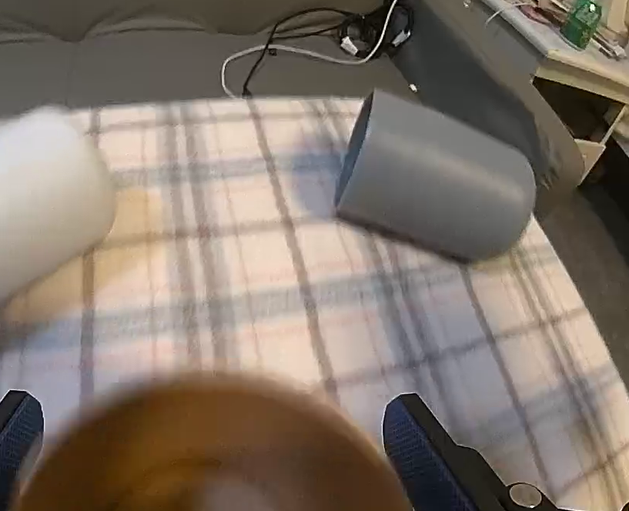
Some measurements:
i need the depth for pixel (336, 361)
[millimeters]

It's about 214 millimeters away.

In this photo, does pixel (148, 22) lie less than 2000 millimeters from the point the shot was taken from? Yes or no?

yes

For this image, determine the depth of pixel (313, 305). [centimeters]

Around 22.9 centimeters.

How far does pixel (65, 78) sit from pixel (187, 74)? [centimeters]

It's about 18.6 centimeters.

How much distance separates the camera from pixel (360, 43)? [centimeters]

Roughly 83.1 centimeters from the viewpoint.

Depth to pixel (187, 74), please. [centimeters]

It's roughly 66.6 centimeters from the lens.

